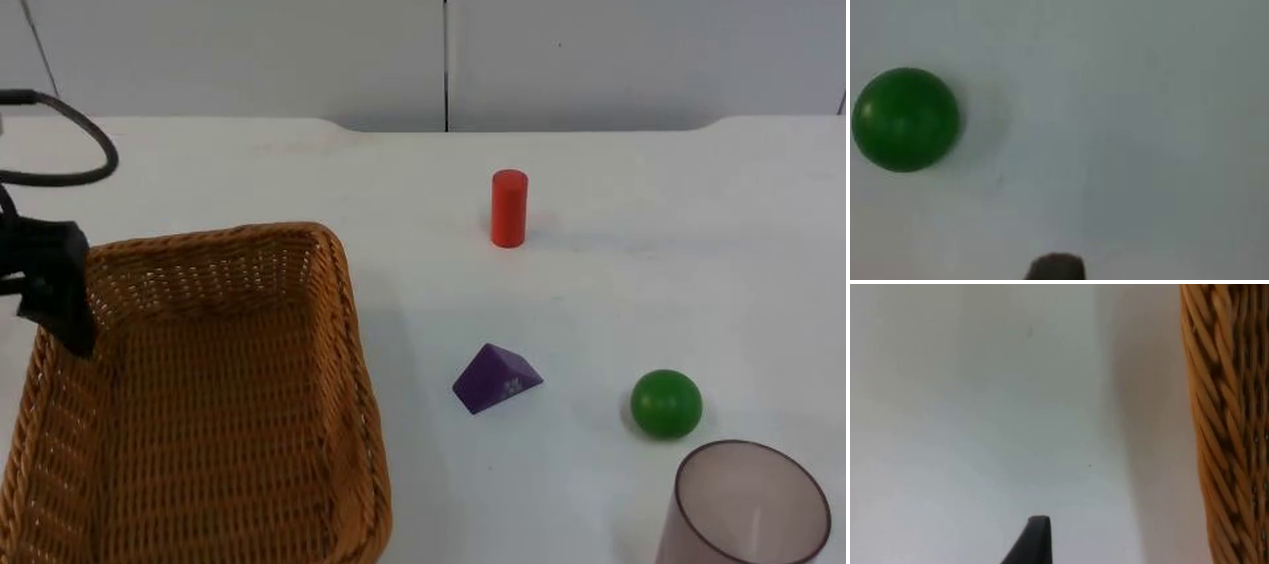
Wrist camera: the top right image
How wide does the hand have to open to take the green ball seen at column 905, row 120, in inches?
around 1.7 in
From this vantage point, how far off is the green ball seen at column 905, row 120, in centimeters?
around 38.2 cm
